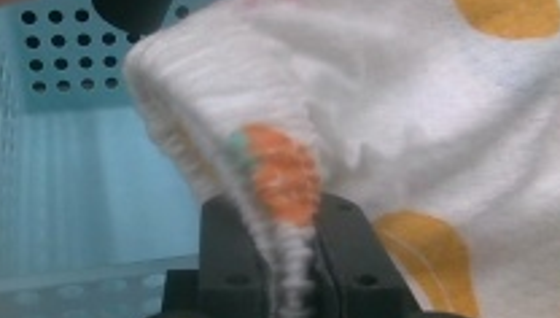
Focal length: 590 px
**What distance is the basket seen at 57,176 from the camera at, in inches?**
around 13.1 in

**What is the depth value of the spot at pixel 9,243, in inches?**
around 11.0 in

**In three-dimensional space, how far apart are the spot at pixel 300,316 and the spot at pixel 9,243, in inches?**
around 9.5 in

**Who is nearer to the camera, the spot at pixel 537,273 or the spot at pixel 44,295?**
the spot at pixel 537,273

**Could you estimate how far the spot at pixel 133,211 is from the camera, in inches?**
around 12.7 in

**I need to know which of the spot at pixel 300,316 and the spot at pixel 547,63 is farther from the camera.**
the spot at pixel 547,63

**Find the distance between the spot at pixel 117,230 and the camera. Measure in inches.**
around 12.2 in

